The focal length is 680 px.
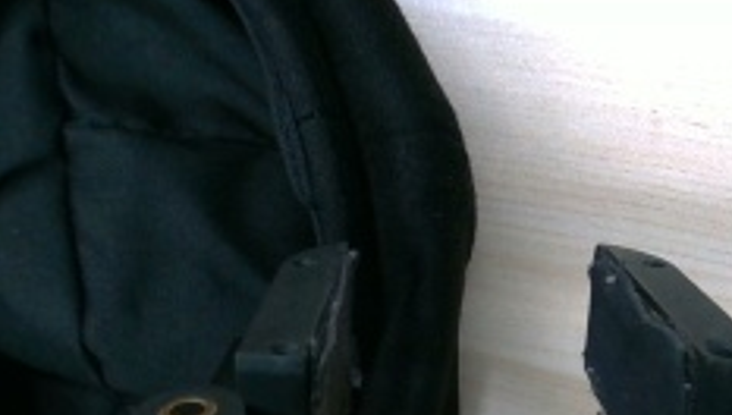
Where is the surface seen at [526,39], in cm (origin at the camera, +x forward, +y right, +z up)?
(16.8, 3.9, 4.1)

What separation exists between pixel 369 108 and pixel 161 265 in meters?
0.054

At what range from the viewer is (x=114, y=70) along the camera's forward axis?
158mm

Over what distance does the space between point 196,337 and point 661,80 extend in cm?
11.9

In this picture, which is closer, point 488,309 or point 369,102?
point 369,102

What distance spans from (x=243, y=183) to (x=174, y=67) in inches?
1.25

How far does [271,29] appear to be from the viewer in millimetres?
135

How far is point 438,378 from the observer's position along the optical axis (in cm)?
12.2

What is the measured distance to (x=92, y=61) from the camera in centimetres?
15.9

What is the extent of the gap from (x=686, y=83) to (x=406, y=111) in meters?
0.070

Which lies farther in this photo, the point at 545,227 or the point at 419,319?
the point at 545,227

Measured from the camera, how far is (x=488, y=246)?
0.167m

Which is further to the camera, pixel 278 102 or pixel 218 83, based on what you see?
pixel 218 83

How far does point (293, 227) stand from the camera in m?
0.148

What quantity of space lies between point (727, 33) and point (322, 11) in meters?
0.092

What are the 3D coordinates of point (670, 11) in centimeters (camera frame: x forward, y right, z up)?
(15.8, 7.1, 4.6)

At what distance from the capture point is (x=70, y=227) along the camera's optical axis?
145 mm

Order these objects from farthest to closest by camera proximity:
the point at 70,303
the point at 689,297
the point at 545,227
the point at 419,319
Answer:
the point at 545,227
the point at 70,303
the point at 419,319
the point at 689,297

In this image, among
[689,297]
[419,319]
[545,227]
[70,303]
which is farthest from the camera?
[545,227]

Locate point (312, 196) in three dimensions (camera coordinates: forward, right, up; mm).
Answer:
(133, -10, 2)

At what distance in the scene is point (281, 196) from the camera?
0.503 feet

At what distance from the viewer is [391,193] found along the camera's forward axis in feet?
0.441

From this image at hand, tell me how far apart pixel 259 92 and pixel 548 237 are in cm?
7.6
